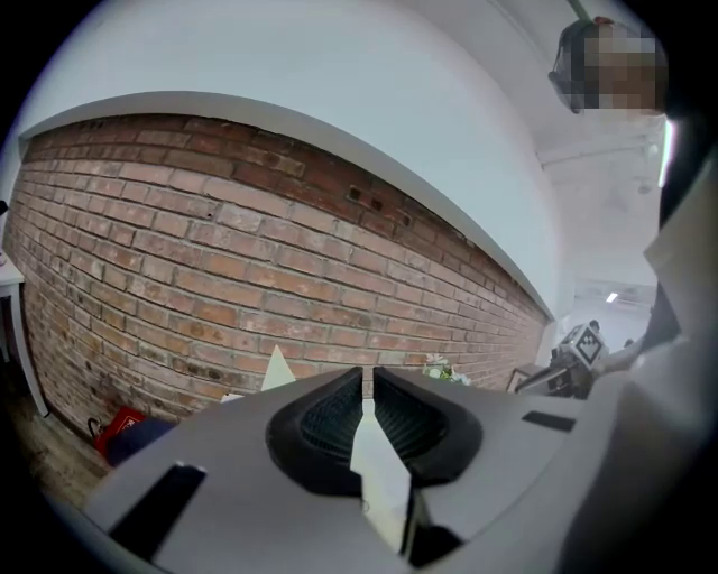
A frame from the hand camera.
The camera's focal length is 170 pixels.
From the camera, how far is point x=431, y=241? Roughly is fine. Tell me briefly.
Point x=431, y=241 sits 59 centimeters from the camera.
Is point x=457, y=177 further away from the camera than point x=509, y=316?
no
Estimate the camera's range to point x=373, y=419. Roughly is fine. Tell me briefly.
From the lens, point x=373, y=419 is about 43 centimeters away.
